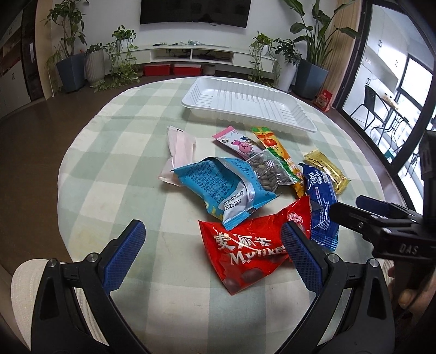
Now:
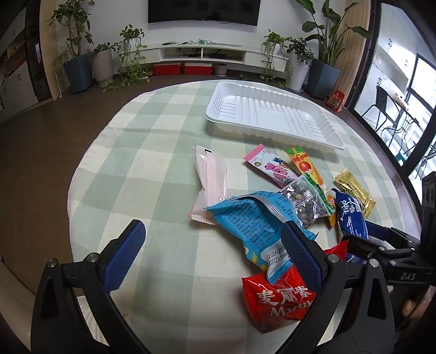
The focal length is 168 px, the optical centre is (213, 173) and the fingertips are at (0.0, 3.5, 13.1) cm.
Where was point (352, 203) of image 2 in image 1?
[319, 175]
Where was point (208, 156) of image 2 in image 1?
[178, 134]
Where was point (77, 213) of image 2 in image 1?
[66, 183]
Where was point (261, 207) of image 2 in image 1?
[219, 166]
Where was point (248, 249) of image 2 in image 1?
[208, 203]
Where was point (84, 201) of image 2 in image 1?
[72, 174]
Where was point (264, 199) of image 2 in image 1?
[222, 159]
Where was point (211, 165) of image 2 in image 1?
[181, 140]
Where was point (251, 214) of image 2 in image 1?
[210, 173]
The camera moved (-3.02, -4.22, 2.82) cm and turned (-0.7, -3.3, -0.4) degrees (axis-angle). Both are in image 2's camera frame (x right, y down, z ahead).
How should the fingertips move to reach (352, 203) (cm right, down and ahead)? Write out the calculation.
Same point in image 1: (319, 175)
Lens distortion: too large to triangulate
Depth ≈ 18.5 cm
Right of the camera ≈ 21.1 cm
Down from the camera ≈ 4.6 cm
From the fingertips = (right, down, depth) - fingertips = (21.1, 4.6, 18.5) - (0.0, 3.5, 13.1) = (21.1, 1.1, 5.4) cm
Between the fingers? no
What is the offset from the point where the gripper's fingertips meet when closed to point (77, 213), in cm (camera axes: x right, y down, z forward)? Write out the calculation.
Same point in image 1: (66, 183)
Lens distortion: too large to triangulate
Depth ≈ 16.2 cm
Right of the camera ≈ -17.8 cm
Down from the camera ≈ 5.3 cm
From the fingertips = (right, down, depth) - fingertips = (-17.8, 5.3, 16.2) - (0.0, 3.5, 13.1) = (-17.8, 1.8, 3.1) cm
Between the fingers? no
